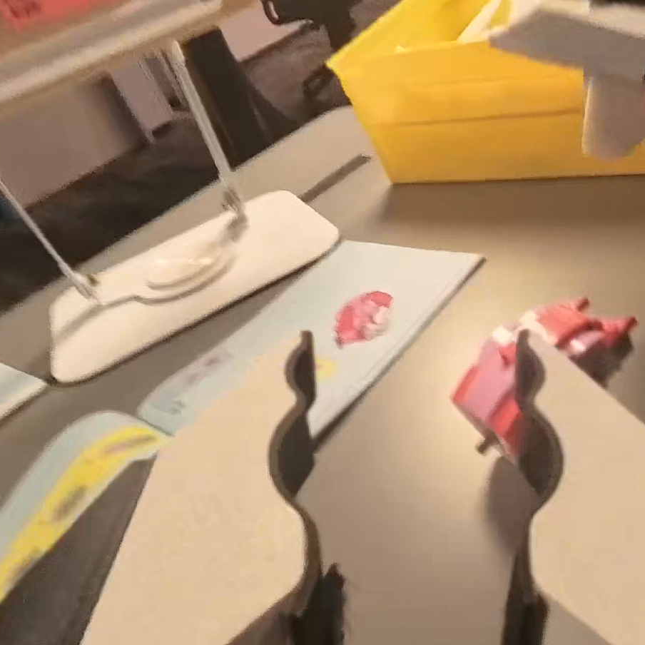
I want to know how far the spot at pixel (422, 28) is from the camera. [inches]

20.9 inches

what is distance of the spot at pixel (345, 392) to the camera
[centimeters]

30.1 centimeters

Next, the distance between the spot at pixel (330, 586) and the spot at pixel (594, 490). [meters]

0.162 meters

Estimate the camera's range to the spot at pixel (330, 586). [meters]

0.215 meters

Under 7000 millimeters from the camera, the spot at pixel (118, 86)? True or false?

true

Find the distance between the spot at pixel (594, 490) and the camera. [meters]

0.078 meters

